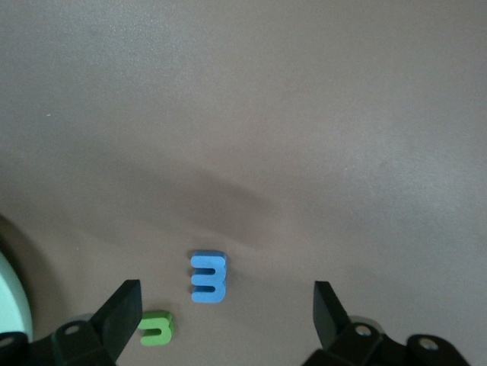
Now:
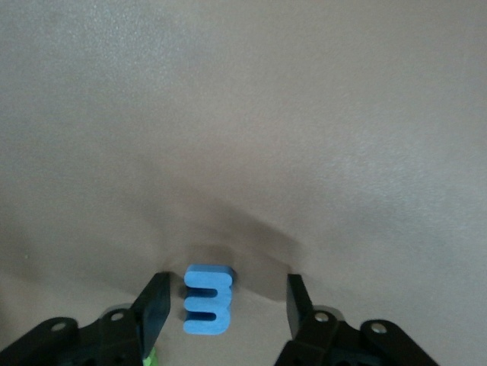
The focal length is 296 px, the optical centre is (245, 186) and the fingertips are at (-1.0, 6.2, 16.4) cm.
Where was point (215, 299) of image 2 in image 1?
[214, 276]
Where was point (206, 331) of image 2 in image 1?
[209, 300]
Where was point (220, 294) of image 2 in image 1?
[217, 272]
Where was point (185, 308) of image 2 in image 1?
[192, 283]
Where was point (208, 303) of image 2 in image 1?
[208, 279]
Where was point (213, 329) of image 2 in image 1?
[214, 298]
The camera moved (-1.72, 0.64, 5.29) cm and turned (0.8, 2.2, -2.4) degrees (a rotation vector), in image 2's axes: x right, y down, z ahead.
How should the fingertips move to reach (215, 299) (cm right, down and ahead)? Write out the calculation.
Match in image 1: (214, 276)
Lens distortion: small
Corrected for the turn = (214, 276) rotated by (-0.8, -2.2, 2.4) degrees = (198, 279)
Shift in y = 279 - 299 = -20 px
Pixels from centre = 279 - 186 = 93 px
Depth = (focal length * move down - pixels from centre * move ahead) / shift = (296 * 0.64 - 93 * 5.29) / (-20) = (189.44 - 491.97) / (-20) = -302.53 / (-20) = 15.1 cm
Right of the camera = (x - centre x) * depth / focal length = (215 - 245) * 15.1 / 296 = -1.5 cm
Down from the camera = (y - centre y) * depth / focal length = (299 - 186) * 15.1 / 296 = 5.8 cm
From the fingertips = (right, down, depth) - fingertips = (-1.5, 5.8, 15.1) - (-1.0, 6.2, 16.4) = (-0.5, -0.4, -1.3) cm
Between the fingers? yes
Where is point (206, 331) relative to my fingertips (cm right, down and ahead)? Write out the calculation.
Match in image 1: (209, 300)
Lens distortion: small
Corrected for the turn = (209, 300) rotated by (-0.8, -2.2, 2.4) degrees = (192, 304)
Shift in y = 304 - 331 = -27 px
Pixels from centre = 304 - 186 = 118 px
Depth = (focal length * move down - pixels from centre * move ahead) / shift = (296 * 0.64 - 118 * 5.29) / (-27) = (189.44 - 624.22) / (-27) = -434.78 / (-27) = 16.1 cm
Right of the camera = (x - centre x) * depth / focal length = (206 - 245) * 16.1 / 296 = -2.1 cm
Down from the camera = (y - centre y) * depth / focal length = (331 - 186) * 16.1 / 296 = 7.9 cm
From the fingertips = (right, down, depth) - fingertips = (-2.1, 7.9, 16.1) - (-1.0, 6.2, 16.4) = (-1.1, 1.7, -0.3) cm
Between the fingers? maybe
